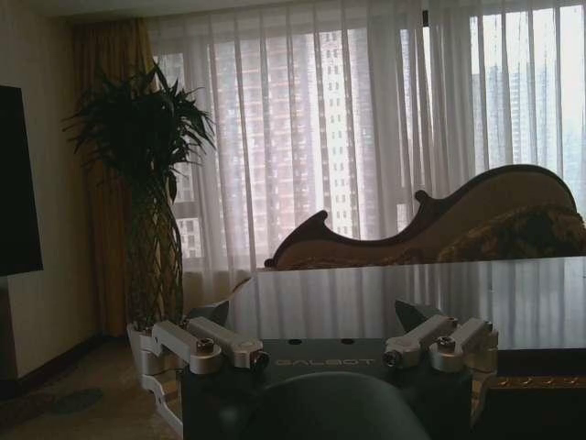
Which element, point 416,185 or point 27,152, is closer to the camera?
point 27,152

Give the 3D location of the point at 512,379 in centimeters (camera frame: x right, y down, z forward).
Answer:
(20.0, 14.2, 32.7)

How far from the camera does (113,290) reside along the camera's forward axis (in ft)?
8.455

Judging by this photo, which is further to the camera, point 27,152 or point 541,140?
point 541,140

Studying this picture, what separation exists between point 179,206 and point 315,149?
3.612ft

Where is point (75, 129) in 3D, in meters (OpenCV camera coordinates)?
(-1.528, -0.659, 2.501)

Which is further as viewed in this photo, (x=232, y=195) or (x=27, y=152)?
(x=232, y=195)

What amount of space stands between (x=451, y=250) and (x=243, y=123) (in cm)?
166.8

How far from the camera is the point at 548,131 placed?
2492 millimetres

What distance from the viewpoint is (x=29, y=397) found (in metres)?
1.940

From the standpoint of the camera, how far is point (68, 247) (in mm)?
2413

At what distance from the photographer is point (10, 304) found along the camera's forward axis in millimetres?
1967

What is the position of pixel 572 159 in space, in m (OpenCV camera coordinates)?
(1.938, -0.452, 2.483)

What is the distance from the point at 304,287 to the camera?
61.1cm

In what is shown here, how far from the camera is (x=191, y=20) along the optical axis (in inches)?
102.40

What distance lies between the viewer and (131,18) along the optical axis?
98.08 inches

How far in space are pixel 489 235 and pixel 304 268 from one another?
90.8 cm

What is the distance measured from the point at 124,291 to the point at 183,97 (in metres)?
1.461

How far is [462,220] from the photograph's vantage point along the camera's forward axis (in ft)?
6.336

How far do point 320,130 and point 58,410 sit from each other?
2260mm

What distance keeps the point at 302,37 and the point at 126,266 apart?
2.053 metres
